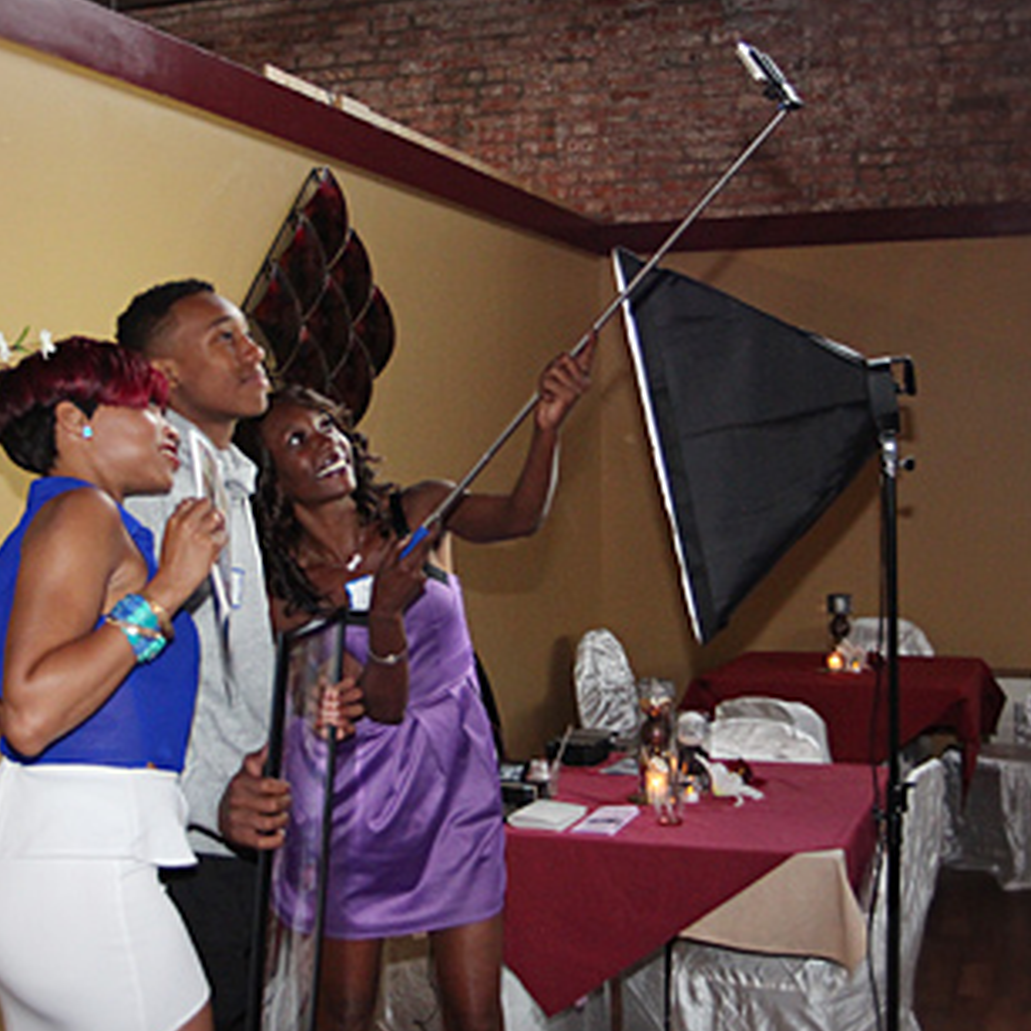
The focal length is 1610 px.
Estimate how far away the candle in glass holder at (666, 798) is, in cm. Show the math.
Edges: (662, 772), (666, 825)
True size ≈ 11.3 cm
Size in the image = √((666 - 662)² + (825 - 772)²) = 53 px
Depth = focal length × true size / size in the image = 1610 × 11.3 / 53 = 343.3 cm
